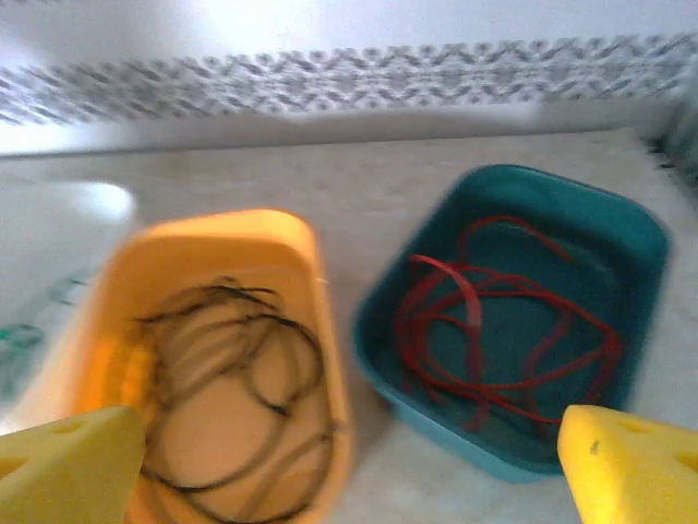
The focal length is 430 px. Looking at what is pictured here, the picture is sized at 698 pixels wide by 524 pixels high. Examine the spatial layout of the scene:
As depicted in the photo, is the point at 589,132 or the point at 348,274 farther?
the point at 589,132

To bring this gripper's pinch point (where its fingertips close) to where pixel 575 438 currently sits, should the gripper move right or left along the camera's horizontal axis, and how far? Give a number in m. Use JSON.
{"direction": "right", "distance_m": 0.046}

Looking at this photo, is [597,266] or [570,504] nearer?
[570,504]

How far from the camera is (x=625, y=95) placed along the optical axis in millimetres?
493

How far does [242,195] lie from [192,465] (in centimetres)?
28.3

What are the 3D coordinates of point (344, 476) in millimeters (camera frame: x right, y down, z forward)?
(-3, 109, 223)

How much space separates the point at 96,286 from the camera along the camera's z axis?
0.307 metres

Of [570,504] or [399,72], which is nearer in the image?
[570,504]

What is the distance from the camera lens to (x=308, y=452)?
11.18 inches

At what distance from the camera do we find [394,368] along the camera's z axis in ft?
1.055

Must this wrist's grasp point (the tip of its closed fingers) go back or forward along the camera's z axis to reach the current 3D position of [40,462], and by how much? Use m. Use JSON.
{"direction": "back", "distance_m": 0.026}

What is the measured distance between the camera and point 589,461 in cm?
8.4

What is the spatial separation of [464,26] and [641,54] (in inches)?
7.83

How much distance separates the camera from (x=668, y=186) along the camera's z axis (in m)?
0.441

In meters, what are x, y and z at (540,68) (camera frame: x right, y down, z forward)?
(0.213, -0.221, 0.474)

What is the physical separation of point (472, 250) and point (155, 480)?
30.6 centimetres

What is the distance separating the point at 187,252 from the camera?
0.365m

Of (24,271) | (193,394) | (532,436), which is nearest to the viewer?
(532,436)

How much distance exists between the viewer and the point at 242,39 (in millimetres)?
457

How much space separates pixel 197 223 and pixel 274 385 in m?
0.147

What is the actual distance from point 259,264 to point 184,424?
14.6cm

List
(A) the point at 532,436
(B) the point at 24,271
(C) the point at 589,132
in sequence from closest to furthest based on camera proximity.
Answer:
(A) the point at 532,436 < (B) the point at 24,271 < (C) the point at 589,132

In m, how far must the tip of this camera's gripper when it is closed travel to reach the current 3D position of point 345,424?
0.148

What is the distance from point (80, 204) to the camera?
0.397 metres

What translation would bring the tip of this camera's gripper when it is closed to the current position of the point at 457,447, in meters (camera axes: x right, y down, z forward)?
(0.064, 0.072, 0.161)

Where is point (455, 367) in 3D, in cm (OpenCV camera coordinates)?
(7.9, 7.5, 31.9)

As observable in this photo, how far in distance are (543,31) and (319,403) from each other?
43.5 centimetres
